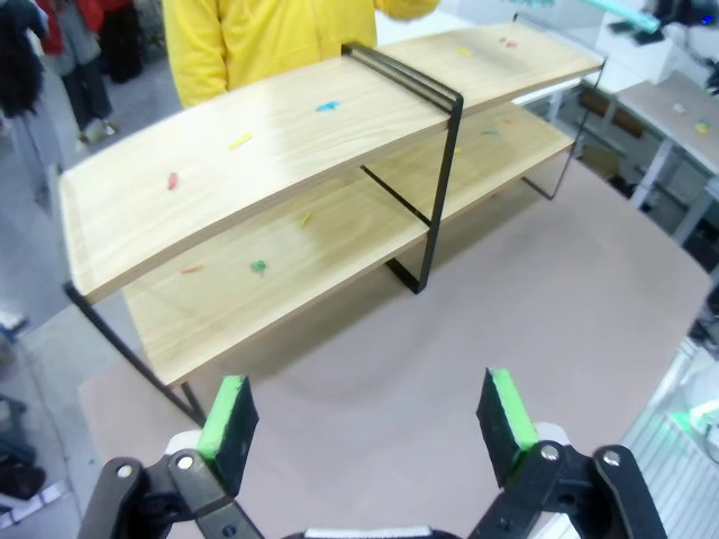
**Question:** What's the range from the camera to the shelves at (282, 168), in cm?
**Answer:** 35.6 cm.

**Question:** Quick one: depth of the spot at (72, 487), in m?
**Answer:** 1.142 m.

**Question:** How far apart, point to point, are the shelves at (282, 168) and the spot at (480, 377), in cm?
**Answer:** 43.0 cm.

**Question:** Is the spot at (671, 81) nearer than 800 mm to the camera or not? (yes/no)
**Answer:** No.

